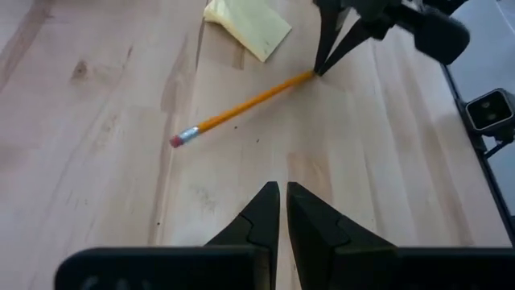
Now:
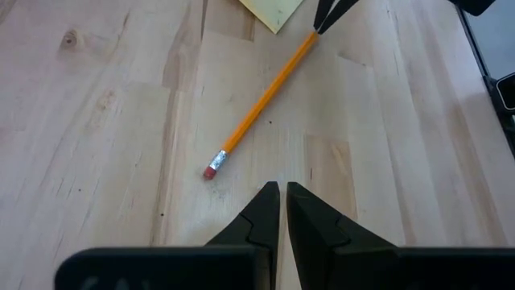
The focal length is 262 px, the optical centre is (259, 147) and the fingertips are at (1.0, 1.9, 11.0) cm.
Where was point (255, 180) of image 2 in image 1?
[242, 195]
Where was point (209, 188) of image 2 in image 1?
[201, 200]
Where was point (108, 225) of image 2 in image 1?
[109, 234]
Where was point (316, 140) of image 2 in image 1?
[298, 158]
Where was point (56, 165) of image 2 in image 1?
[66, 179]
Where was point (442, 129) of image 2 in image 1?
[416, 146]
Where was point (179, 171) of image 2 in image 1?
[175, 185]
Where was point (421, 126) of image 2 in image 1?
[396, 143]
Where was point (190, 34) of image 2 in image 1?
[186, 64]
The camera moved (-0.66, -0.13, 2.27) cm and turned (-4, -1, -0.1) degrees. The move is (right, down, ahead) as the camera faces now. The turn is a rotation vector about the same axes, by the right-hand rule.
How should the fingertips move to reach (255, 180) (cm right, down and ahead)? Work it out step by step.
Same point in image 1: (242, 195)
Lens distortion: small
With the camera's turn undone = (242, 195) rotated by (4, 1, 0.1) degrees = (247, 176)
Disparity in x = 247 - 255 = -8 px, too small to triangulate
Depth: about 17.9 cm
Right of the camera = (x - centre x) * depth / focal length = (255 - 259) * 17.9 / 262 = -0.3 cm
Down from the camera = (y - centre y) * depth / focal length = (180 - 147) * 17.9 / 262 = 2.3 cm
From the fingertips = (right, down, depth) - fingertips = (-0.3, 2.3, 17.9) - (1.0, 1.9, 11.0) = (-1.3, 0.4, 6.9) cm
Would the fingertips close on that exact spot? no
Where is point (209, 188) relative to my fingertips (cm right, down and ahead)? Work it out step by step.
Same point in image 1: (201, 200)
Lens distortion: small
With the camera's turn undone = (201, 200) rotated by (4, 1, 0.1) degrees = (206, 181)
Disparity in y = 181 - 188 = -7 px, too small to triangulate
Depth: about 16.6 cm
Right of the camera = (x - centre x) * depth / focal length = (209 - 259) * 16.6 / 262 = -3.2 cm
Down from the camera = (y - centre y) * depth / focal length = (188 - 147) * 16.6 / 262 = 2.6 cm
From the fingertips = (right, down, depth) - fingertips = (-3.2, 2.6, 16.6) - (1.0, 1.9, 11.0) = (-4.2, 0.7, 5.6) cm
Would the fingertips close on that exact spot? no
